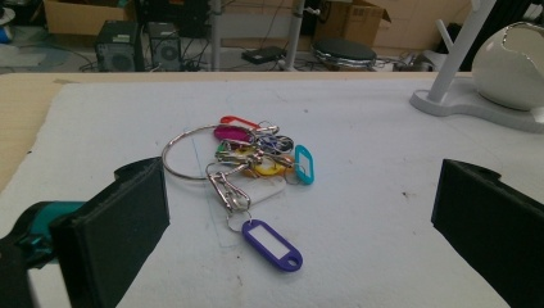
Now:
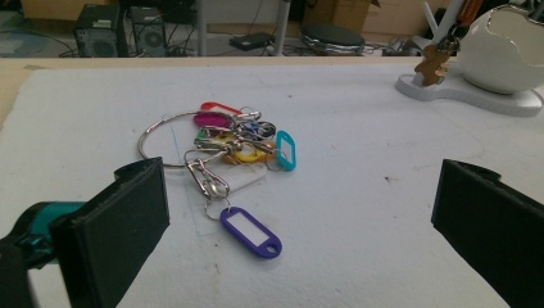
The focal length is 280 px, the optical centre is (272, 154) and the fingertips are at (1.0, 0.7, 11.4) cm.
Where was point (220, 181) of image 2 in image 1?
[241, 194]
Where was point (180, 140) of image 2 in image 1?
[201, 153]
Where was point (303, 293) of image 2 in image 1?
[325, 307]
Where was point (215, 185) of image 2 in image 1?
[236, 198]
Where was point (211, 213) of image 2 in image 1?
[232, 225]
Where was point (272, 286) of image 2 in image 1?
[294, 300]
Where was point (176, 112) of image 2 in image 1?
[197, 125]
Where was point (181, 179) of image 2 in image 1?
[203, 191]
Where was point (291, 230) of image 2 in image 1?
[311, 243]
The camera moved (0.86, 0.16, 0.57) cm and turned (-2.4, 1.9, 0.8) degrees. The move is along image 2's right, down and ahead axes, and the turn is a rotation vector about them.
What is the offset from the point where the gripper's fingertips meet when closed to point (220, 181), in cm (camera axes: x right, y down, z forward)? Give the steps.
Same point in image 1: (241, 194)
Lens distortion: small, but the point shifts too little to triangulate reliably
Estimated depth ~ 20.3 cm
Right of the camera = (x - centre x) * depth / focal length = (220 - 272) * 20.3 / 280 = -3.8 cm
Down from the camera = (y - centre y) * depth / focal length = (181 - 154) * 20.3 / 280 = 2.0 cm
Offset = (right, down, depth) - fingertips = (-3.8, 2.0, 20.3) - (1.0, 0.7, 11.4) = (-4.8, 1.3, 8.9) cm
Is that point where the fingertips would close? no
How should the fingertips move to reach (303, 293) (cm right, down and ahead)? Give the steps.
Same point in image 1: (325, 307)
Lens distortion: small, but the point shifts too little to triangulate reliably
Estimated depth ~ 16.1 cm
Right of the camera = (x - centre x) * depth / focal length = (303 - 272) * 16.1 / 280 = 1.8 cm
Down from the camera = (y - centre y) * depth / focal length = (293 - 154) * 16.1 / 280 = 8.0 cm
Offset = (right, down, depth) - fingertips = (1.8, 8.0, 16.1) - (1.0, 0.7, 11.4) = (0.8, 7.3, 4.7) cm
Is that point where the fingertips would close? no
